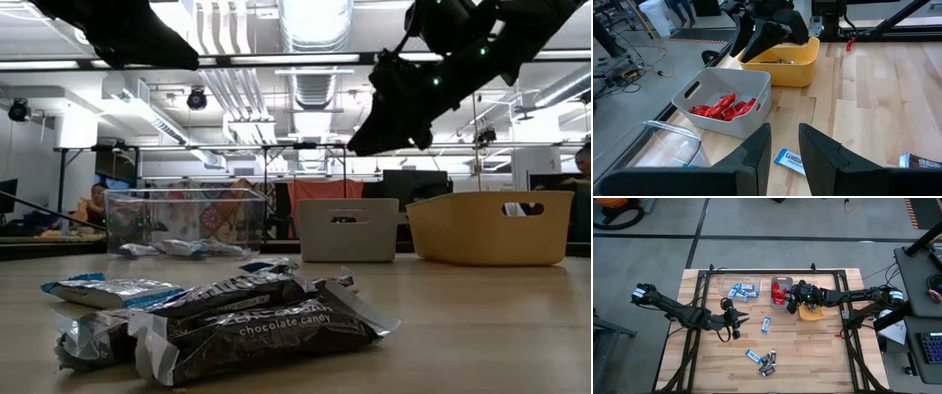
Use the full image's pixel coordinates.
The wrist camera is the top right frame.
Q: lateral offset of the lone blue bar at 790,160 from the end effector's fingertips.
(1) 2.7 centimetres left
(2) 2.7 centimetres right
2
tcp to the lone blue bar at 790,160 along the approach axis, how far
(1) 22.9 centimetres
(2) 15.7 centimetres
2
